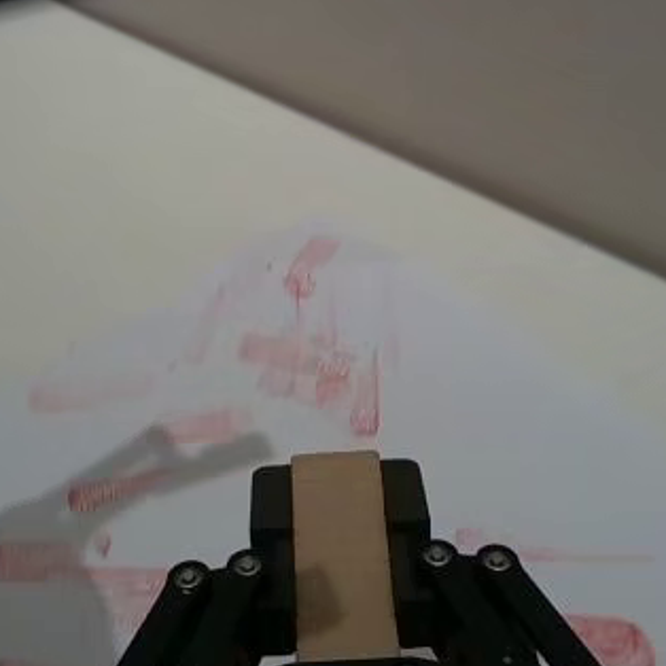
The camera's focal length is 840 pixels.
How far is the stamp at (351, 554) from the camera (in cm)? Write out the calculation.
True size ≈ 1.7 cm
Edges: (293, 559), (388, 552)
Apparent size = √((388 − 293)² + (559 − 552)²) = 95 px
Depth = focal length × true size ÷ apparent size = 840 × 1.7 ÷ 95 = 15.0 cm
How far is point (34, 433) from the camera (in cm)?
28.3
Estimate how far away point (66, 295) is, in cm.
32.9
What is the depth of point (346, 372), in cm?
29.1
